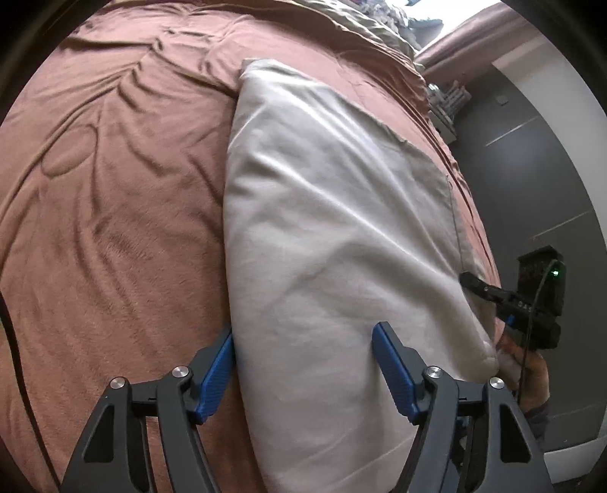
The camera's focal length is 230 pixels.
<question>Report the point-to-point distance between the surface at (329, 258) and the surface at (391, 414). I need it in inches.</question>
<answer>4.0 inches.</answer>
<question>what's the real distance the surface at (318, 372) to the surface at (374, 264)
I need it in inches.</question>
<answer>2.9 inches.</answer>
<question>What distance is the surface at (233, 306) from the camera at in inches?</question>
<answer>4.4 inches.</answer>
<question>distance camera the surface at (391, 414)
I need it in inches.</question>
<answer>4.3 inches.</answer>
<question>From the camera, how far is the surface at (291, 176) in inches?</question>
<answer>5.5 inches.</answer>
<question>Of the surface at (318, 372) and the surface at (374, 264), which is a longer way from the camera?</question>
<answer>The surface at (374, 264).</answer>
